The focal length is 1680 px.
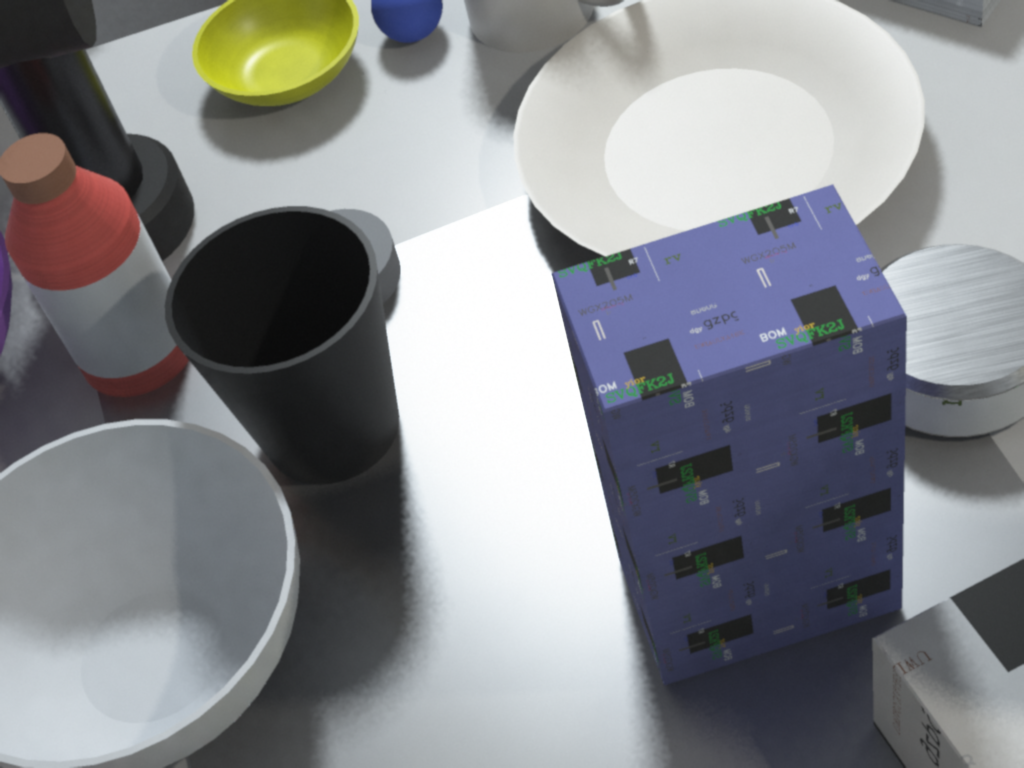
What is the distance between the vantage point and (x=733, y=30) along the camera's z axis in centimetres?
87.3

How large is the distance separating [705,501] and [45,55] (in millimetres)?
385

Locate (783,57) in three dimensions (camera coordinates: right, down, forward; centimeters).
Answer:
(13.9, -16.8, 86.1)

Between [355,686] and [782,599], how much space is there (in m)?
0.180

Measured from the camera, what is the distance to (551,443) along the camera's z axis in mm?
748

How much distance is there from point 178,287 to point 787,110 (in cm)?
32.5

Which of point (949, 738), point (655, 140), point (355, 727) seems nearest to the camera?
point (949, 738)

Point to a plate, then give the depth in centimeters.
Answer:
(714, 117), 84.9 centimeters

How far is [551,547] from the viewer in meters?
0.714

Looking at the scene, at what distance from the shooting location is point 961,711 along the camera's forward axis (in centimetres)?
56.4

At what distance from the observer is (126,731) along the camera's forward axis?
69.0cm

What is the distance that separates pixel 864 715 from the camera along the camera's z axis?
2.111 ft

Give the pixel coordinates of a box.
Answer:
(746, 428)

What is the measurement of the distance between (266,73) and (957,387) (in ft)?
1.444

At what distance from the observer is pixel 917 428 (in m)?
0.712

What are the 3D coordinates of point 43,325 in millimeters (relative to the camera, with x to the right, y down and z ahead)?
(-238, -30, 851)

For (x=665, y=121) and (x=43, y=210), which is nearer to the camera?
(x=43, y=210)

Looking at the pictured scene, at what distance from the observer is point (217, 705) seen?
624 millimetres

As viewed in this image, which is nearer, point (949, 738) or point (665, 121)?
point (949, 738)
